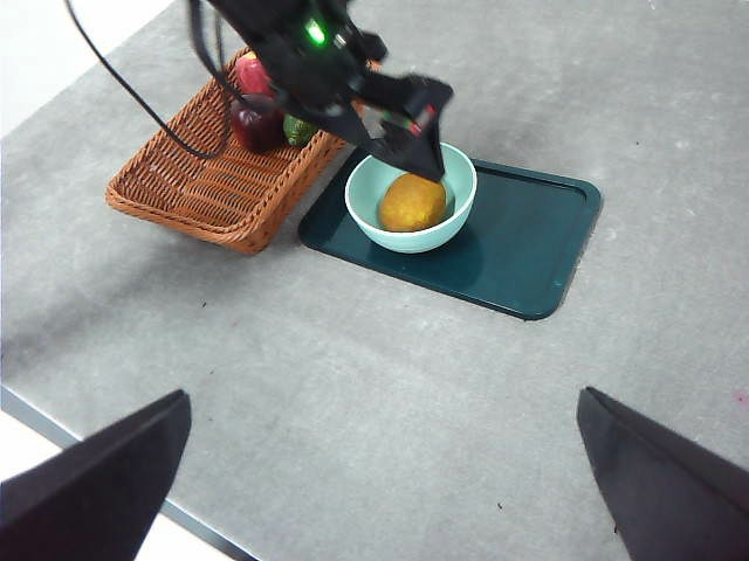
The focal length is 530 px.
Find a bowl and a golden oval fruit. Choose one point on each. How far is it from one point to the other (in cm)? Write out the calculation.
Bowl: at (364, 199), depth ≈ 49.1 cm
Golden oval fruit: at (413, 203), depth ≈ 46.7 cm
Difference across the image ≈ 4.5 cm
Depth difference = 49.1 - 46.7 = 2.4 cm
Distance = √(difference across the image² + depth difference²) = √(4.5² + 2.4²) = 5.1 cm
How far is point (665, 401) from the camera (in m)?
0.383
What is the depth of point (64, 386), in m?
0.478
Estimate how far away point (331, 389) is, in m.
0.432
